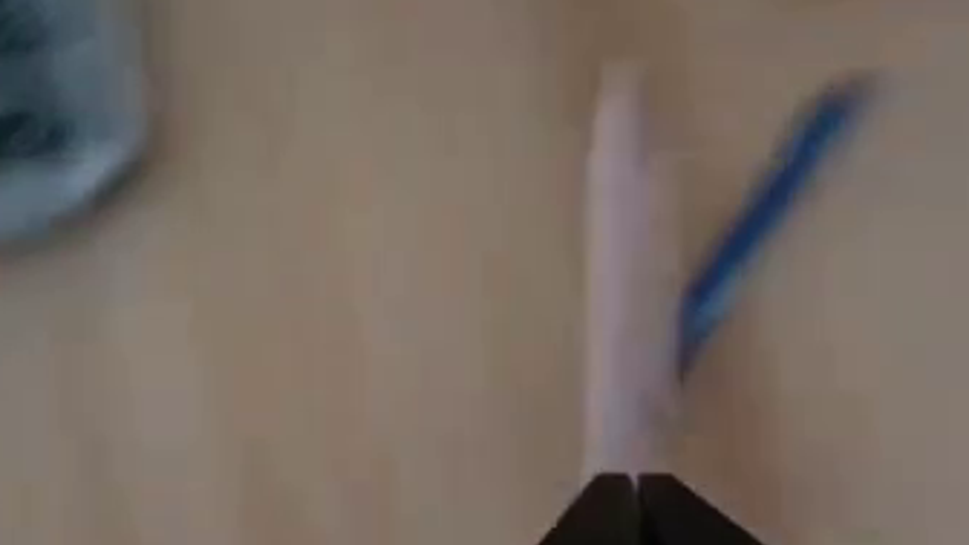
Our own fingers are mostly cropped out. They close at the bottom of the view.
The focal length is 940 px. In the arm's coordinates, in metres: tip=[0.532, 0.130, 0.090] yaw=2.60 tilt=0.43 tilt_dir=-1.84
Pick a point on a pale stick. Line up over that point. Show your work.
Pale stick: at (618, 425)
Going straight down, the gripper lands at: (663, 479)
Error right in the image ≈ -0.009 m
Error up in the image ≈ 0.012 m
Image right, in the arm's axes = (cos(yaw), sin(yaw)) = (cos(2.60), sin(2.60)) = (-0.857, 0.516)
Image up, in the arm's axes = (-sin(yaw), cos(yaw)) = (-0.516, -0.857)
Move = error right × image right + error up × image up = -0.009 × (-0.857, 0.516) + 0.012 × (-0.516, -0.857) = (0.002, -0.015) m
Goal = tip + move = (0.532, 0.130) + (0.002, -0.015) = (0.534, 0.115) m
Distance to move = √(0.002² + (-0.015)²) = 0.015 m
Lined up before the move (within 0.02 m)? 0.015 < 0.02, so yes
